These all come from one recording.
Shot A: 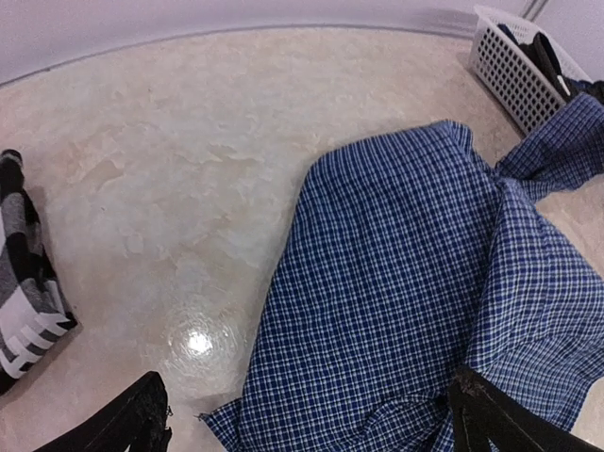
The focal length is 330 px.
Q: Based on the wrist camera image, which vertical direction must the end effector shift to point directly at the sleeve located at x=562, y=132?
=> Up.
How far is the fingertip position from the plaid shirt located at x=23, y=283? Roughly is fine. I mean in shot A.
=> 19 centimetres.
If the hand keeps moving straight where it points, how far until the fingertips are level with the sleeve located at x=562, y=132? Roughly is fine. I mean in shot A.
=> 24 centimetres.
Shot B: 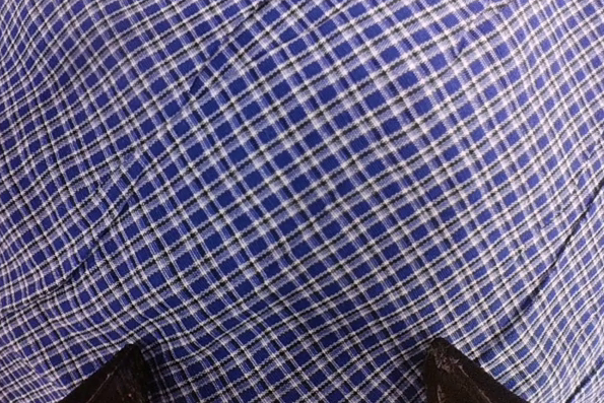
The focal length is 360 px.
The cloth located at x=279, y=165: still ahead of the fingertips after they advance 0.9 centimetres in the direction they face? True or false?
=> True.
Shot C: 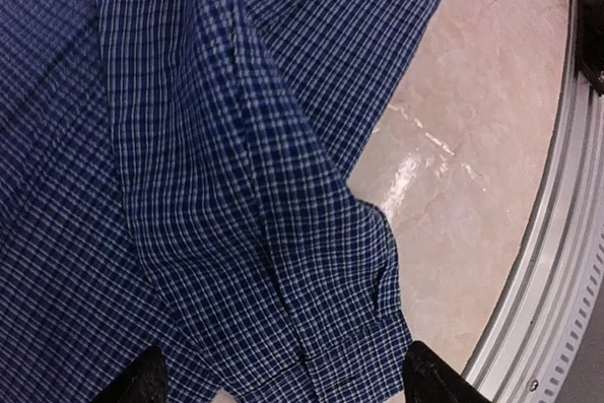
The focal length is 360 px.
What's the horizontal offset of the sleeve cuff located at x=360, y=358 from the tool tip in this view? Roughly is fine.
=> 4 centimetres right.
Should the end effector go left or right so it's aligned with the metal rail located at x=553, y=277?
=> Right.
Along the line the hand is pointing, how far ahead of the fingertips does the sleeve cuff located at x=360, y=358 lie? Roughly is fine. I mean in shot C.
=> 6 centimetres.
